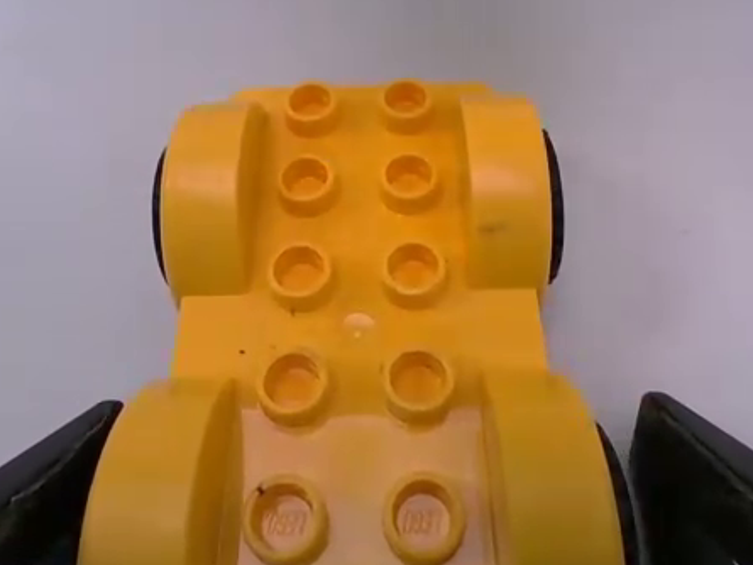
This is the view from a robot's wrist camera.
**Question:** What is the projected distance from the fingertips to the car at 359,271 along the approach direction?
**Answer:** 0.9 cm

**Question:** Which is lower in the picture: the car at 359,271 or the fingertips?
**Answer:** the fingertips

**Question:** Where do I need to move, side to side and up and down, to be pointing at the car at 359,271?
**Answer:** 0.4 cm to the left, then 2.2 cm up

